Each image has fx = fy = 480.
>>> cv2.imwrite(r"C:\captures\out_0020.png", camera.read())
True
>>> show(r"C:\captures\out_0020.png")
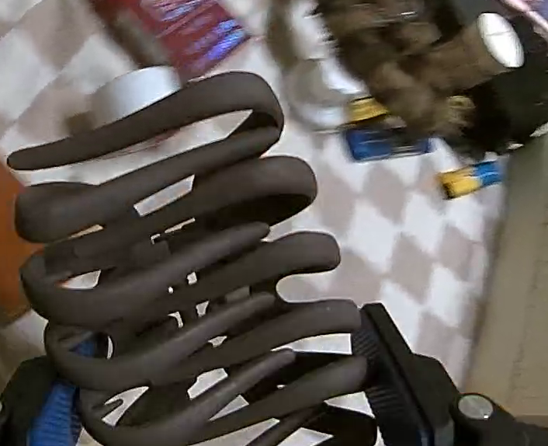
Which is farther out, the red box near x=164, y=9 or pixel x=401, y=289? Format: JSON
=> {"answer": "pixel x=401, y=289"}
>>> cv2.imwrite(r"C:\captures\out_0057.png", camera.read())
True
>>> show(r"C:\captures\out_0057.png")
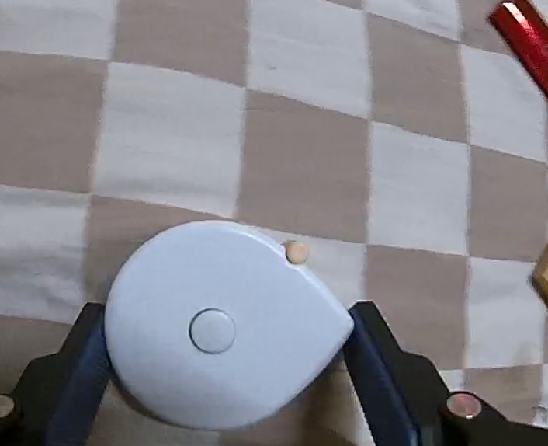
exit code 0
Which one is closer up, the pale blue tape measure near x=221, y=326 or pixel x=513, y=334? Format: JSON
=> {"answer": "pale blue tape measure near x=221, y=326"}
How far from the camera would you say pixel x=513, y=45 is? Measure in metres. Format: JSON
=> {"answer_m": 0.178}
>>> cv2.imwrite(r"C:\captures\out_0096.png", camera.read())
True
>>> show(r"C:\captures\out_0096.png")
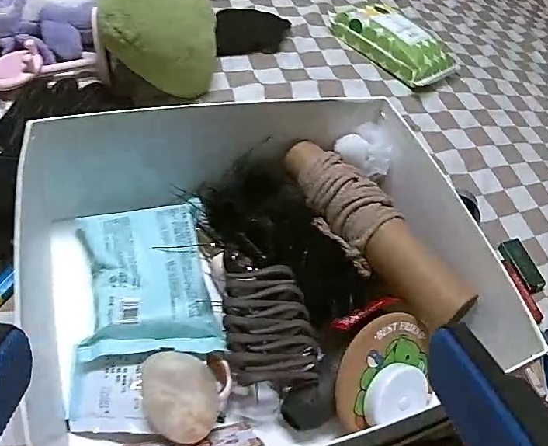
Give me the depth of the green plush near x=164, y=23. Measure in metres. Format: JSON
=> {"answer_m": 0.451}
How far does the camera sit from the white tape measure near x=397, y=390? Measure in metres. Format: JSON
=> {"answer_m": 0.315}
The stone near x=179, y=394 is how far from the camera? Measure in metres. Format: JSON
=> {"answer_m": 0.283}
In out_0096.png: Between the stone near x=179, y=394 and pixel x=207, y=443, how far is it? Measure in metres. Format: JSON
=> {"answer_m": 0.036}
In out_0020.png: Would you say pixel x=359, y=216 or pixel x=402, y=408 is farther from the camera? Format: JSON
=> {"answer": "pixel x=359, y=216"}
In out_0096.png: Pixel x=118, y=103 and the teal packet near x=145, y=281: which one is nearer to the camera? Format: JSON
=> {"answer": "teal packet near x=145, y=281"}
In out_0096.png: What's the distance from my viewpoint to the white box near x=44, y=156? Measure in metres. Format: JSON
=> {"answer_m": 0.343}
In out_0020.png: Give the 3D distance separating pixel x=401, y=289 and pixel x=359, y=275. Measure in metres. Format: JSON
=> {"answer_m": 0.039}
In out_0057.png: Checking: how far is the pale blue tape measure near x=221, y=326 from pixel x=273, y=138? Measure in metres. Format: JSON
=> {"answer_m": 0.072}
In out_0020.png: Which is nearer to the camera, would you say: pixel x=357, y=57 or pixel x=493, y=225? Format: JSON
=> {"answer": "pixel x=357, y=57"}
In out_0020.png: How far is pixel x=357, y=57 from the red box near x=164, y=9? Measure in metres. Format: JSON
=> {"answer_m": 0.120}
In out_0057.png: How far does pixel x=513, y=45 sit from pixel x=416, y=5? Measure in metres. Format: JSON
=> {"answer_m": 0.048}
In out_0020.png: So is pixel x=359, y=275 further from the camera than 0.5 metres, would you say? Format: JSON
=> {"answer": false}
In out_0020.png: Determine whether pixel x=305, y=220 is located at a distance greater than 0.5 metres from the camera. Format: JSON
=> {"answer": false}
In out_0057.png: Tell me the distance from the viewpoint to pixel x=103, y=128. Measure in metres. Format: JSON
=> {"answer_m": 0.140}
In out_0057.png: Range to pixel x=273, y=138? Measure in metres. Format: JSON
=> {"answer_m": 0.154}
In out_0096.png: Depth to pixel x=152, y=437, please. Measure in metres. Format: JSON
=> {"answer_m": 0.294}
